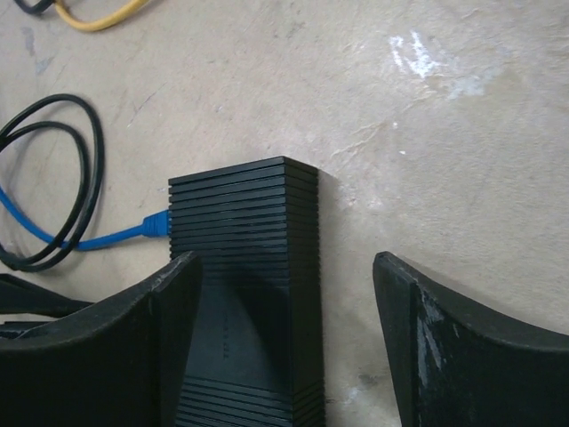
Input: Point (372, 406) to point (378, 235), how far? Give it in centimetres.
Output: 6.7 centimetres or so.
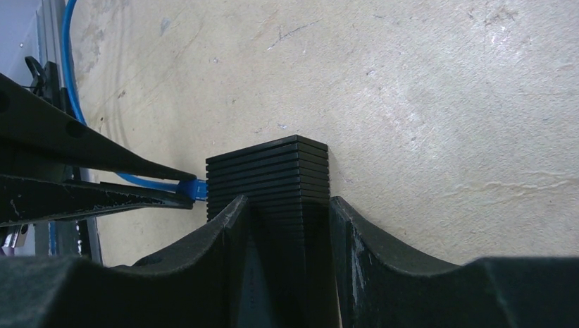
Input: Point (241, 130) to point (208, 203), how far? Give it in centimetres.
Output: 5.8 centimetres or so.
